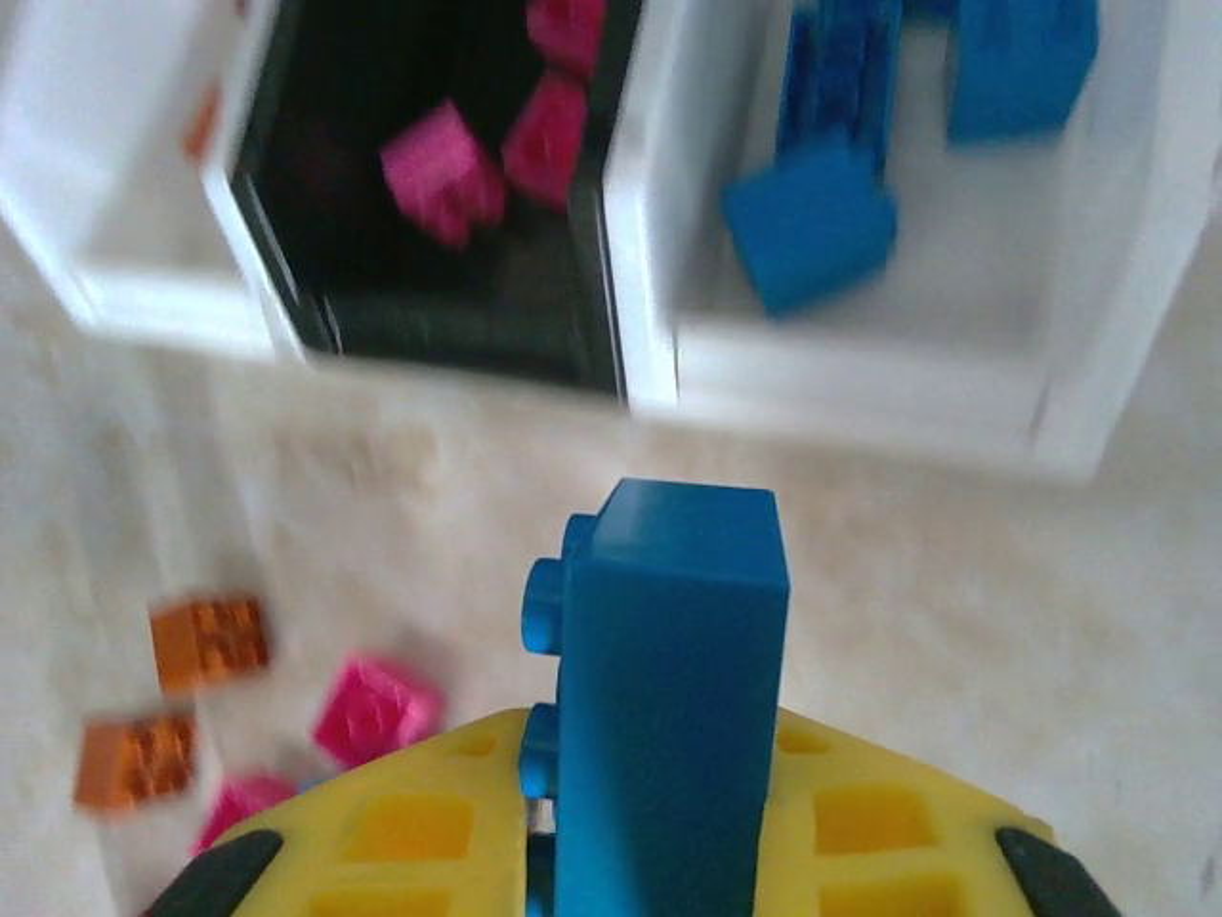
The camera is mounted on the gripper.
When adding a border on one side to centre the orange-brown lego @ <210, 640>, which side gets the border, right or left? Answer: left
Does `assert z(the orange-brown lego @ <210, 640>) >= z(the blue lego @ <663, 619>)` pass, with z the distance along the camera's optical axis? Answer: yes
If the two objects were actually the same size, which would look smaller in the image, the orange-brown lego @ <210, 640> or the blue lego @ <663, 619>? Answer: the orange-brown lego
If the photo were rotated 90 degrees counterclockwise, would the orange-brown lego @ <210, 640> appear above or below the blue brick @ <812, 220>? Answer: below
